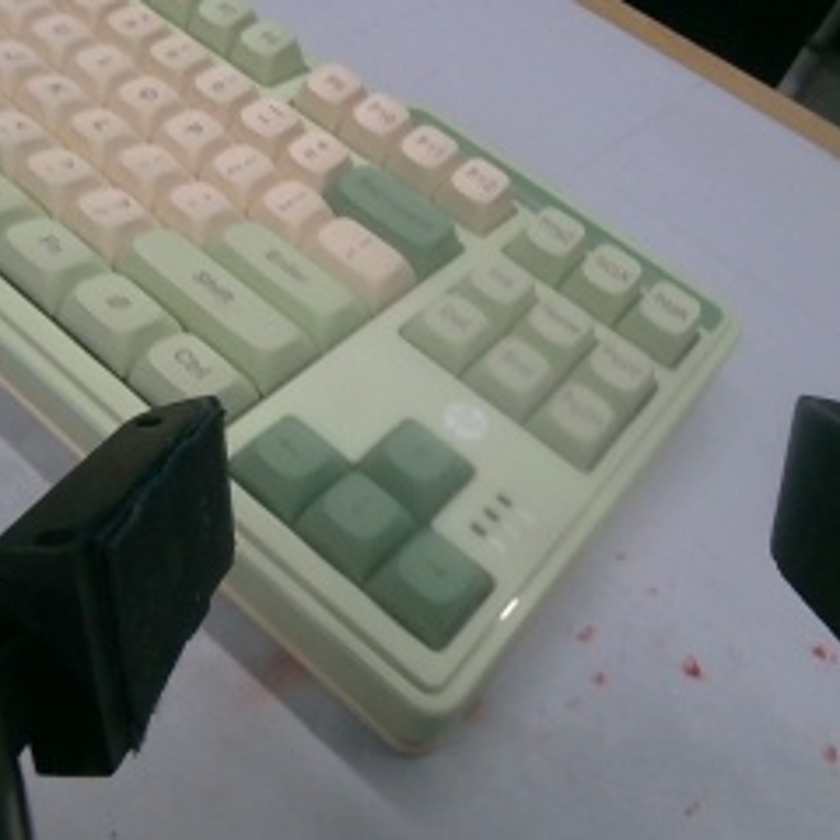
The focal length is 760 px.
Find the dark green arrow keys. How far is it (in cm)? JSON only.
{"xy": [379, 509], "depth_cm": 15.1}
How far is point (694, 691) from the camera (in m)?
0.18
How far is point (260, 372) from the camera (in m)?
0.17
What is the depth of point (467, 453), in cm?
17.3
